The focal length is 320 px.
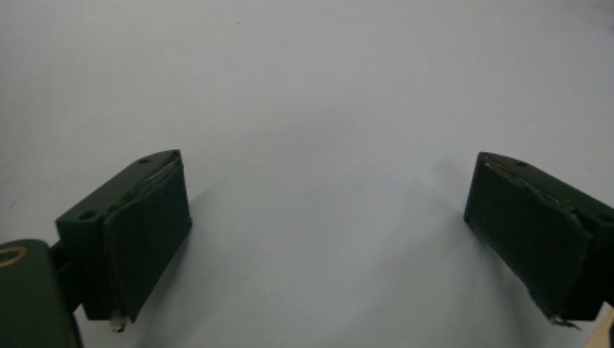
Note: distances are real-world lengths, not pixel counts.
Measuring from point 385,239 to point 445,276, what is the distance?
0.76 inches

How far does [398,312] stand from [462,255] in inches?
1.06

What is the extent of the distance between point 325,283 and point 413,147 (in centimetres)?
6.0

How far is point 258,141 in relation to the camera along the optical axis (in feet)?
0.383

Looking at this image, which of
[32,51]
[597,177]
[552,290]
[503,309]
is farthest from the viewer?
[32,51]

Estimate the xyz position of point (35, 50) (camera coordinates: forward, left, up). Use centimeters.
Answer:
(14.4, 12.5, 5.7)

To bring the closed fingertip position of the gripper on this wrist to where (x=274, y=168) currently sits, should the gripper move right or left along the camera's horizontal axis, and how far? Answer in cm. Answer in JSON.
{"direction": "left", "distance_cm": 2.1}

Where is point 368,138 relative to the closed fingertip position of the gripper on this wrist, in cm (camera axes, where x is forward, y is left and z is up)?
(0.7, -1.3, 1.5)

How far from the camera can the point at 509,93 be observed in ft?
0.436

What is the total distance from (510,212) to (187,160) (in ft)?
0.325

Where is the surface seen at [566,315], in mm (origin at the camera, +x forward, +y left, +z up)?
(61, -51, -28)

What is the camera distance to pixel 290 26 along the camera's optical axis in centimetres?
15.7

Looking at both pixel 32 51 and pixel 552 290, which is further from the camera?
pixel 32 51

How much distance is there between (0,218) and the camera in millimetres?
97

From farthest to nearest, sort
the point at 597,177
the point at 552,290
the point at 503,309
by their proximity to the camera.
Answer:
the point at 597,177 → the point at 503,309 → the point at 552,290

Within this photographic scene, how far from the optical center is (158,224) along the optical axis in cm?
7.4

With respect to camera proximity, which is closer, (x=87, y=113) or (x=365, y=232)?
(x=365, y=232)

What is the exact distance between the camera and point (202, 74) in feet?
0.449

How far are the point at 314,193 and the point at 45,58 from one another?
138 millimetres

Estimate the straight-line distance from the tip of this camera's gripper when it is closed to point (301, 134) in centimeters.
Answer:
2.2

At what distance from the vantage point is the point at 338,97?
0.427 feet

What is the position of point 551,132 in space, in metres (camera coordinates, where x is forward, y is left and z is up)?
(0.122, -0.095, 0.016)

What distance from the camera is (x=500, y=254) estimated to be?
0.080 m

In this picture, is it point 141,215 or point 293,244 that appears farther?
point 293,244

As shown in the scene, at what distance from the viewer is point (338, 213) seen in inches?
3.98

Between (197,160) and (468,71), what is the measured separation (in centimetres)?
12.2

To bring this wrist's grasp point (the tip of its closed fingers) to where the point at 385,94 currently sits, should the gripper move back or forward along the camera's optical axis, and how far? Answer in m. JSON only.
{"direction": "forward", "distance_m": 0.019}
